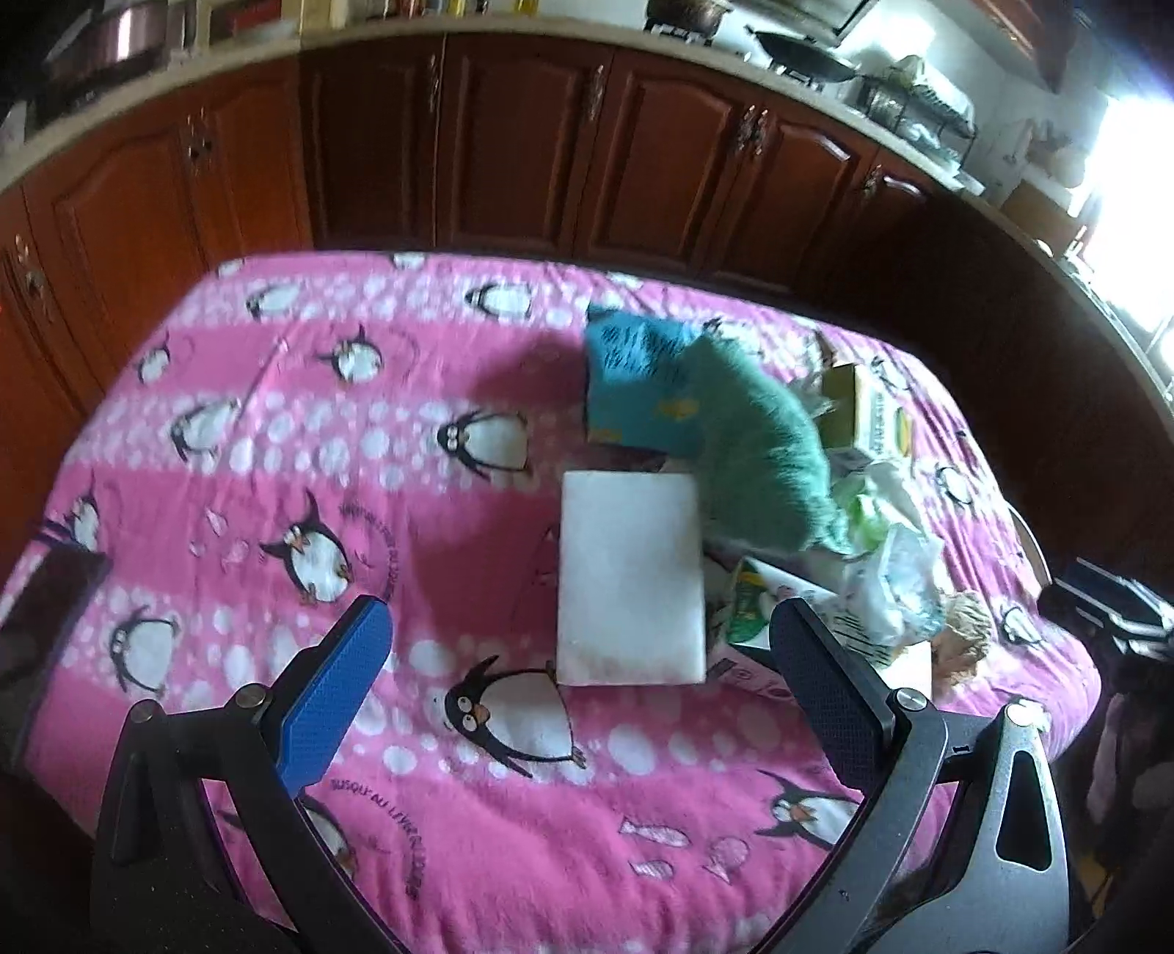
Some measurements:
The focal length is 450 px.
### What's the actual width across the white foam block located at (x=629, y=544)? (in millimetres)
Somewhere near 58 mm.

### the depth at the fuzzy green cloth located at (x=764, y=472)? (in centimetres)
The depth is 18.3 cm.

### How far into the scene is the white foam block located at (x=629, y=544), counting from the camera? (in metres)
About 0.180 m.

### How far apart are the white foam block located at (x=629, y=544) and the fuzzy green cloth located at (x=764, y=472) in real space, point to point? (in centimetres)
Roughly 6.6 cm in a straight line.

